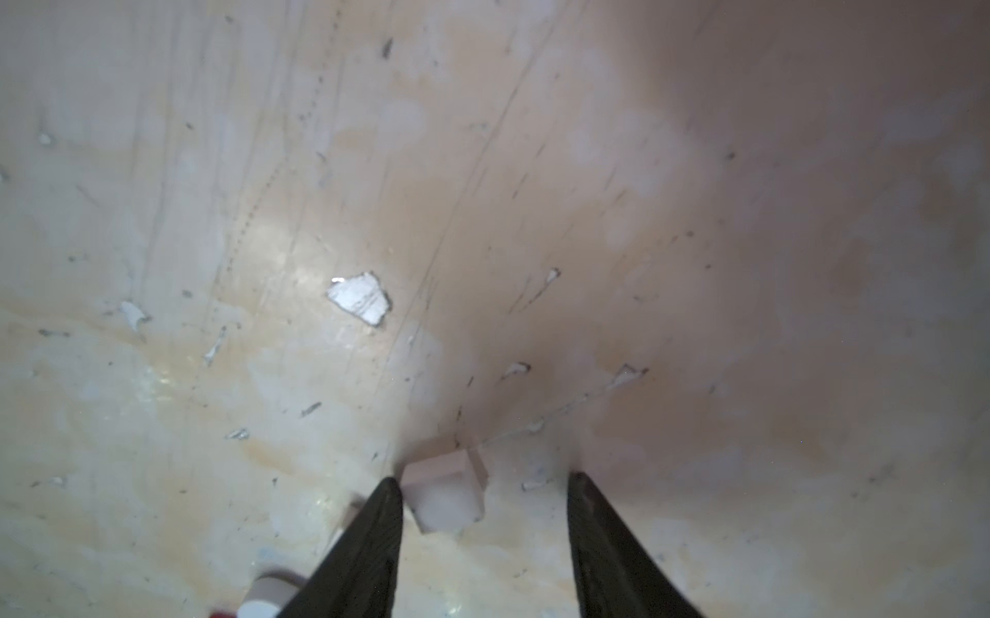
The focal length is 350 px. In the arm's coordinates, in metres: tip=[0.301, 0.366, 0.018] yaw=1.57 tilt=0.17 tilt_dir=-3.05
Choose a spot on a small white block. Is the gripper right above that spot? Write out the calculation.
Small white block: pixel (446, 495)
Going straight down, the gripper lands at: (486, 496)
Error right in the image ≈ -0.010 m
Error up in the image ≈ 0.006 m
Image right, in the arm's axes = (cos(yaw), sin(yaw)) = (cos(1.57), sin(1.57)) = (0.001, 1.000)
Image up, in the arm's axes = (-sin(yaw), cos(yaw)) = (-1.000, 0.001)
Move = error right × image right + error up × image up = -0.010 × (0.001, 1.000) + 0.006 × (-1.000, 0.001) = (-0.006, -0.010) m
Target = tip + move = (0.301, 0.366) + (-0.006, -0.010) = (0.295, 0.356) m
Length of the move = √((-0.006)² + (-0.010)²) = 0.012 m
Lined up (within 0.02 m)? 0.012 < 0.02, so yes
